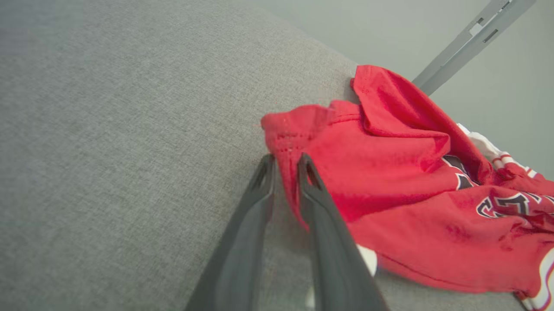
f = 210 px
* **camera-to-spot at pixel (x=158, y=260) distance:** 10.3 cm
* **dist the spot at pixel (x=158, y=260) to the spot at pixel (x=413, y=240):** 15.3 cm
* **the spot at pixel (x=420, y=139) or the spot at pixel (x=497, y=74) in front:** the spot at pixel (x=420, y=139)
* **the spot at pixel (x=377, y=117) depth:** 20.5 cm
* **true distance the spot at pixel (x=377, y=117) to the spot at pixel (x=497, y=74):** 59.9 cm
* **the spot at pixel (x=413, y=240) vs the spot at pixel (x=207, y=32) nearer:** the spot at pixel (x=413, y=240)
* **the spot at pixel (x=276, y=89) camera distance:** 20.4 cm
